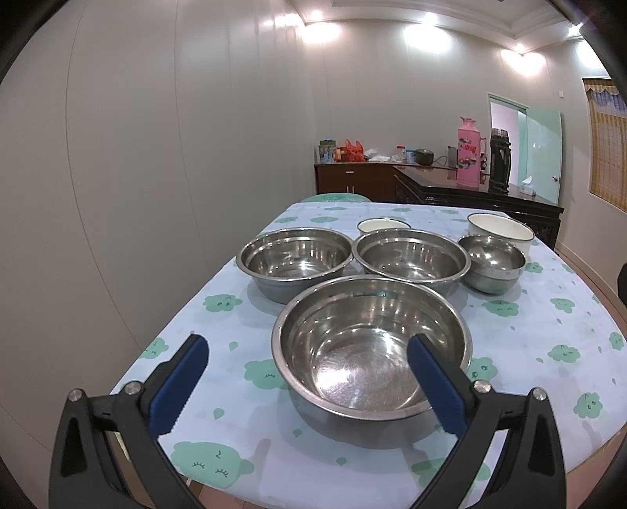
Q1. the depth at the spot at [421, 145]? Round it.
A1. 2.6 metres

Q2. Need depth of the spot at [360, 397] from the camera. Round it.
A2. 0.2 metres

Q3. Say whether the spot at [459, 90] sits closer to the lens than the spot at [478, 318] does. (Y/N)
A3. N

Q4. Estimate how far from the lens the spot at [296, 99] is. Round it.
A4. 1.8 metres

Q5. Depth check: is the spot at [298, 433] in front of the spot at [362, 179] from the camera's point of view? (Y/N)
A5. Y

